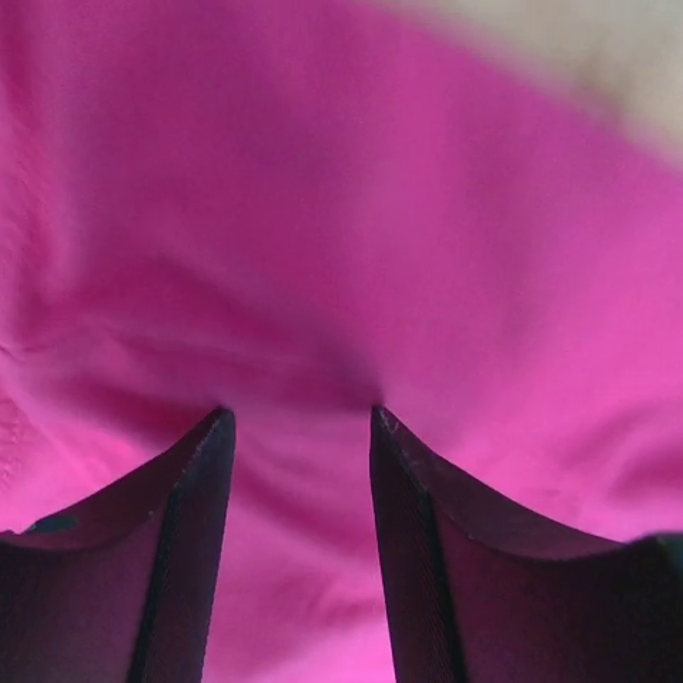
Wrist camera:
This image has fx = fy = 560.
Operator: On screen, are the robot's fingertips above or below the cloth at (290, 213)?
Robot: below
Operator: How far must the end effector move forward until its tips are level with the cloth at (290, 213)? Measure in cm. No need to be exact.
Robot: 2 cm
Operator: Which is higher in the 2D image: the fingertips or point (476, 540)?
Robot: the fingertips
